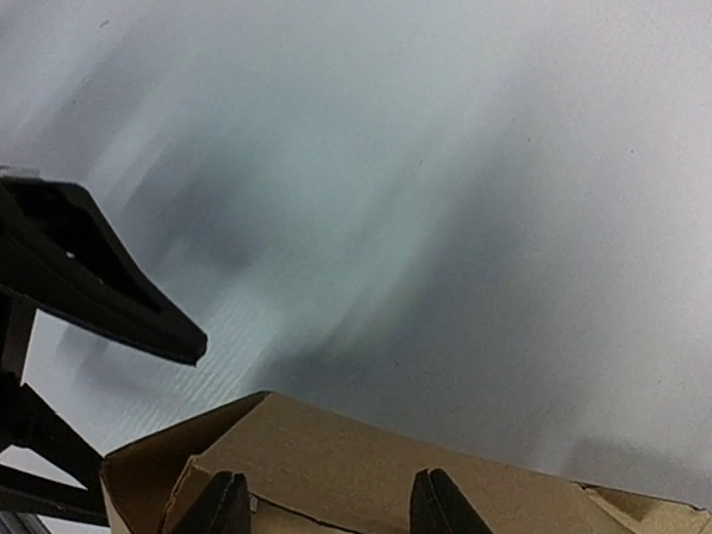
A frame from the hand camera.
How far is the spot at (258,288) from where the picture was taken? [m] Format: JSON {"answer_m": 0.220}
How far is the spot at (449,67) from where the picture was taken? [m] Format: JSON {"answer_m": 0.234}
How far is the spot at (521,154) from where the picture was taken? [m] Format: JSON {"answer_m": 0.219}
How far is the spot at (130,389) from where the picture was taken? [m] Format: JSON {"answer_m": 0.216}
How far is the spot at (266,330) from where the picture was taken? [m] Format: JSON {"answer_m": 0.215}
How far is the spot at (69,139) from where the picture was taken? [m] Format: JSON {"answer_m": 0.256}
